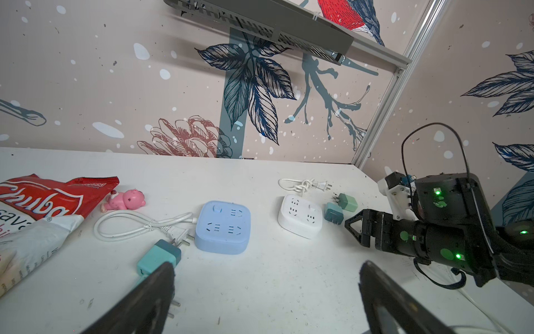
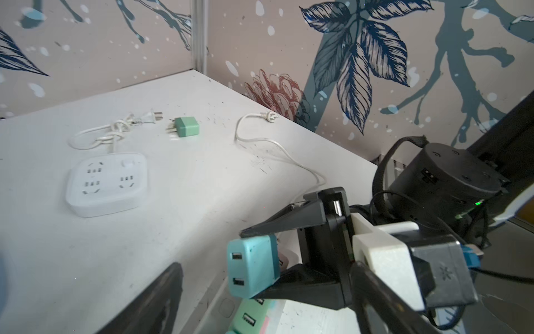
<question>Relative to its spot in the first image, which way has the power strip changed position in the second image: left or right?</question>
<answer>Left</answer>
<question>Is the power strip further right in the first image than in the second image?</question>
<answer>Yes</answer>
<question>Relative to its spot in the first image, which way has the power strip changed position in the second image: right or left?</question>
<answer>Left</answer>
